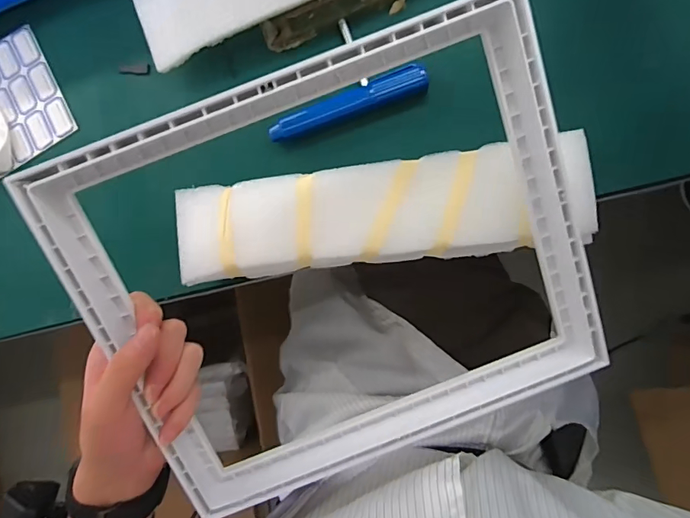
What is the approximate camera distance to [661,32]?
38.6 cm

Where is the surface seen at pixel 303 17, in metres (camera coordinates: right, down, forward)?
(-0.036, -0.209, 0.374)

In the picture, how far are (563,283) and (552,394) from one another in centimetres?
20.4

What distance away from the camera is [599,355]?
329 millimetres

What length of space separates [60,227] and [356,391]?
1.120ft

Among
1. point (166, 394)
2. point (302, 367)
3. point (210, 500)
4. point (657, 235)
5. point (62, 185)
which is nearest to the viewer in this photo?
point (62, 185)

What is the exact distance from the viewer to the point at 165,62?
1.253 feet

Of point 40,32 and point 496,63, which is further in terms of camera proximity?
point 40,32

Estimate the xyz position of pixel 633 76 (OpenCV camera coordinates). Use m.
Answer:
(0.269, -0.170, 0.413)

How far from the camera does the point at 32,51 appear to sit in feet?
1.412

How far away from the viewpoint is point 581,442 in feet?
1.566

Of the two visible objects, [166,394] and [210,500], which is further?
[210,500]

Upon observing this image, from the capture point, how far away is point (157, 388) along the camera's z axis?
0.973 ft

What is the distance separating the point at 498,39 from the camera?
0.916ft

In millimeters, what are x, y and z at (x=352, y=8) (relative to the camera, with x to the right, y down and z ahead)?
(7, -220, 381)

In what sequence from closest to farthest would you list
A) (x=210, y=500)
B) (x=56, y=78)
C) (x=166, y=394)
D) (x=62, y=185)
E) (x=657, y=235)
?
(x=62, y=185) < (x=166, y=394) < (x=210, y=500) < (x=56, y=78) < (x=657, y=235)

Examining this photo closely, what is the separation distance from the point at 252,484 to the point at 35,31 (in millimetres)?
478

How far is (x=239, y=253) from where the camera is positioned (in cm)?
35.5

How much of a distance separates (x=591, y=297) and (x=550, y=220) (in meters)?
0.061

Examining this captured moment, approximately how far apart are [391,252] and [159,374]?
0.633ft

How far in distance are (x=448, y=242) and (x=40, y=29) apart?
0.453m

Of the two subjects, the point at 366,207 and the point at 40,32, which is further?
the point at 40,32

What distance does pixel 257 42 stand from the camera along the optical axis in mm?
403
